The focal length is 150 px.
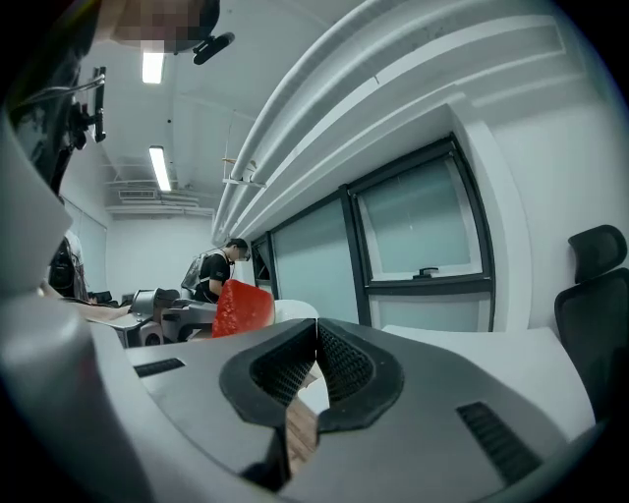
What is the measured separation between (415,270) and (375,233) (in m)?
0.420

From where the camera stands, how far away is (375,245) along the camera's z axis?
3.821ft

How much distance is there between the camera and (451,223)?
732 millimetres

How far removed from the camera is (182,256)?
9.727 feet

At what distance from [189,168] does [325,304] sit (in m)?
3.487

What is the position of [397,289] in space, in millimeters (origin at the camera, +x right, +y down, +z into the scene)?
(596, 292, 986)

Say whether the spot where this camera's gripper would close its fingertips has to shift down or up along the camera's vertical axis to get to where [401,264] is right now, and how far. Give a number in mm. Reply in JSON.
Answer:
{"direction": "down", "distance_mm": 62}

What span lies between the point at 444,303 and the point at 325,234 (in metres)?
1.246

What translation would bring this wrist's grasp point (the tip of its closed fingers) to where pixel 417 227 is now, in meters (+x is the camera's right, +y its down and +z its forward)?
(0.711, -0.206, 0.804)

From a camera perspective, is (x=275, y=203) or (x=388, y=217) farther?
(x=275, y=203)

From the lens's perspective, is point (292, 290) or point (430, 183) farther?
point (292, 290)

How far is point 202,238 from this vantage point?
335.7 cm

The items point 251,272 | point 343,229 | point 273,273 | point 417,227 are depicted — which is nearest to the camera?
point 417,227

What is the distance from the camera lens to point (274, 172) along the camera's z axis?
1.252 metres

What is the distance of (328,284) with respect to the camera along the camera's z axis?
63.84 inches

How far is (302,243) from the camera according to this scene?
1.958m

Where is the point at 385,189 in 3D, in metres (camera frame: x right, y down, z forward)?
(0.549, -0.474, 1.057)

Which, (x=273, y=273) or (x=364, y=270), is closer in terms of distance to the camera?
(x=364, y=270)

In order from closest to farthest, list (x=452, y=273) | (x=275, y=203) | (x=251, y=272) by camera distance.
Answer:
1. (x=452, y=273)
2. (x=275, y=203)
3. (x=251, y=272)

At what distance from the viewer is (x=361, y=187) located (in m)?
1.151

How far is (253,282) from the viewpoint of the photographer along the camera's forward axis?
3144mm

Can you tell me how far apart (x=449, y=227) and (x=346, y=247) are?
86.8 cm

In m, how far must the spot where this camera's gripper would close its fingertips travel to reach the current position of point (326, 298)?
1.635

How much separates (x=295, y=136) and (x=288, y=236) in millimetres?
1501

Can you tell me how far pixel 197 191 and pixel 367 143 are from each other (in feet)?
13.045

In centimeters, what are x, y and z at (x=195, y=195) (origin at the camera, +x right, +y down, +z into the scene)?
(-303.4, -134.5, 301.1)

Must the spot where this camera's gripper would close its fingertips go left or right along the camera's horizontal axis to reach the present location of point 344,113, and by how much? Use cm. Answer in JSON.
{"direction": "right", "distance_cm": 17.4}
